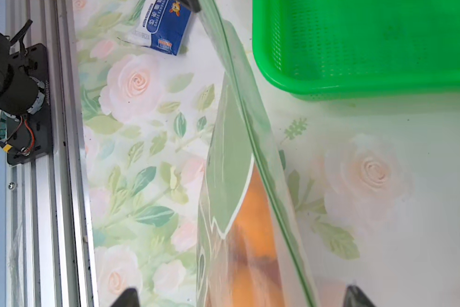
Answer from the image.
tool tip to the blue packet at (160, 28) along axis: 42.5 centimetres
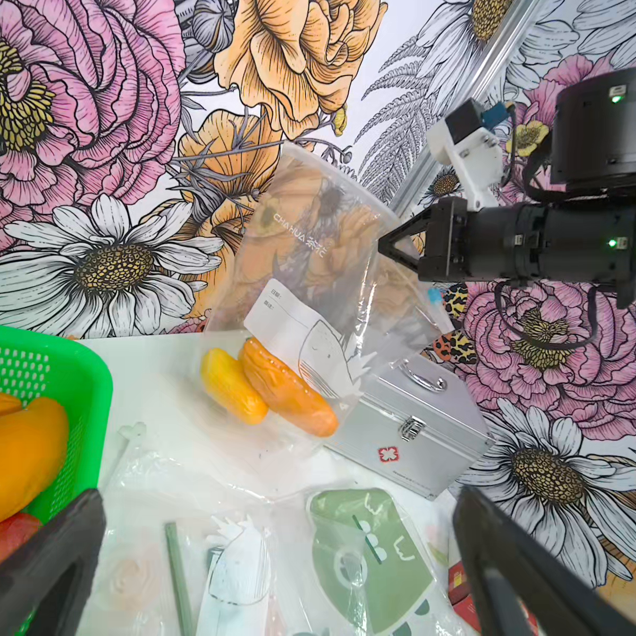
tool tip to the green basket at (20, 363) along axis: 26.1 centimetres
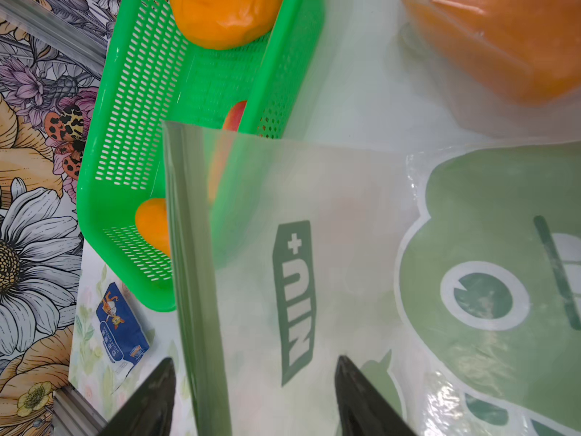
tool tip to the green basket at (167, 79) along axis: 33.7 centimetres
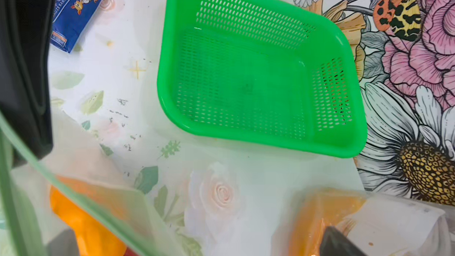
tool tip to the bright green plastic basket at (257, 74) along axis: 40.9 centimetres
